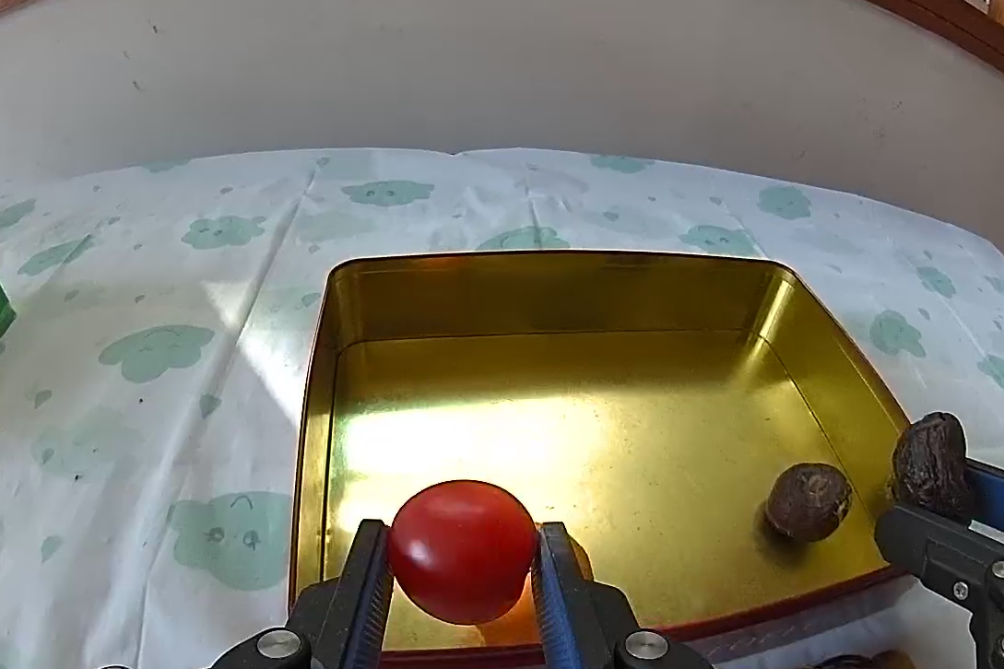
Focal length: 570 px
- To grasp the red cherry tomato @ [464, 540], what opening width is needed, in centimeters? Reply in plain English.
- The red cherry tomato @ [464, 540] has a width of 2.9 cm.
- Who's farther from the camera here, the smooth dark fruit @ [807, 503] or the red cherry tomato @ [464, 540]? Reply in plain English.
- Out of the smooth dark fruit @ [807, 503] and the red cherry tomato @ [464, 540], the one further from the camera is the smooth dark fruit.
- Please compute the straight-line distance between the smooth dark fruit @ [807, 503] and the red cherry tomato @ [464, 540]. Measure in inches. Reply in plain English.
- The 3D distance between the smooth dark fruit @ [807, 503] and the red cherry tomato @ [464, 540] comes to 6.4 in.
